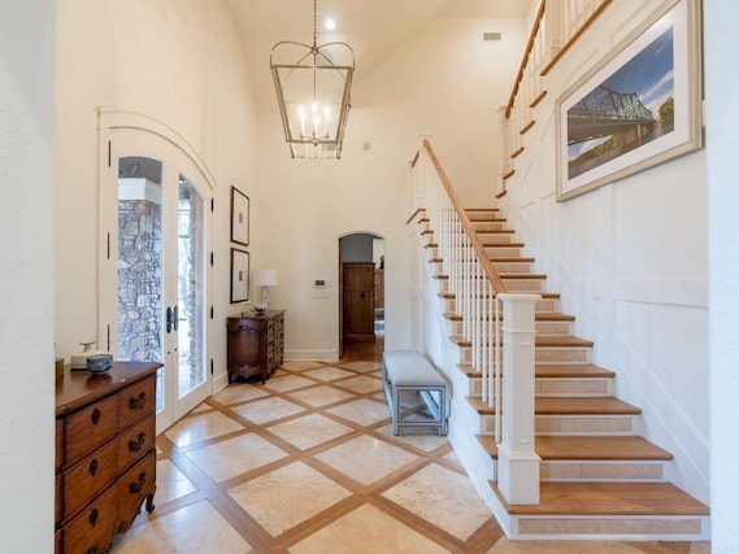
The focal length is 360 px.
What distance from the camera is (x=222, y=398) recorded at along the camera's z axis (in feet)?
13.8

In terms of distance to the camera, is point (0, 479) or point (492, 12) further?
point (492, 12)

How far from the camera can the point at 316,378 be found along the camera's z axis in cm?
520

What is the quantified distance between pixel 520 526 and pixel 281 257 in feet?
17.2

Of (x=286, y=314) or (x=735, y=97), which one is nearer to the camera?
(x=735, y=97)

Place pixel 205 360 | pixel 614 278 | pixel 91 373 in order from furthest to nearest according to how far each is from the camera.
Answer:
1. pixel 205 360
2. pixel 614 278
3. pixel 91 373

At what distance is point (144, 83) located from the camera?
9.51 feet

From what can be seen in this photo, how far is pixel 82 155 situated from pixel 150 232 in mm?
934

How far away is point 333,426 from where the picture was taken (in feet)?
11.5

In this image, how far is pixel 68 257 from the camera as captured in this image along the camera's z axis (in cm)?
213

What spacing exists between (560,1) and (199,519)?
217 inches

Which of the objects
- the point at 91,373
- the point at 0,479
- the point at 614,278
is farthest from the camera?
the point at 614,278

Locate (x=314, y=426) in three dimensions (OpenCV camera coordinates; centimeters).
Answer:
(-54, 145, 349)

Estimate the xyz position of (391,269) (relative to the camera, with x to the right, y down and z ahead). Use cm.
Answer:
(37, -14, 632)

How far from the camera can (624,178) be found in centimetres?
282

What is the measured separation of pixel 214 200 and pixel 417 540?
3973 millimetres

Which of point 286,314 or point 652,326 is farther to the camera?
point 286,314

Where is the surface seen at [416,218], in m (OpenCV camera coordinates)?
(0.64, -0.82, 5.09)

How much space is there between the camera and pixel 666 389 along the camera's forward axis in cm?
244

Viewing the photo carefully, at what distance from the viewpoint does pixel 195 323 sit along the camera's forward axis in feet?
12.9

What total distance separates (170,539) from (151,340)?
5.57 ft

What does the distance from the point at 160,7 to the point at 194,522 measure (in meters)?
4.06

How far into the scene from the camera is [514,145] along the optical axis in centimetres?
500
